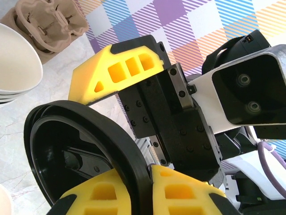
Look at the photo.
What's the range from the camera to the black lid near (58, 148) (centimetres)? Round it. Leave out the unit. 12
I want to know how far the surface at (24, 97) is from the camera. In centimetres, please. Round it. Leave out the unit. 38
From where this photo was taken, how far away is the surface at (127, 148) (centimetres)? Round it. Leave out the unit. 7
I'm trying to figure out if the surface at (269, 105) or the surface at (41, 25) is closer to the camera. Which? surface at (269, 105)
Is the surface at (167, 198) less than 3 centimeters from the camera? No.
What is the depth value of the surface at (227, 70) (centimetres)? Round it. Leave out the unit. 12
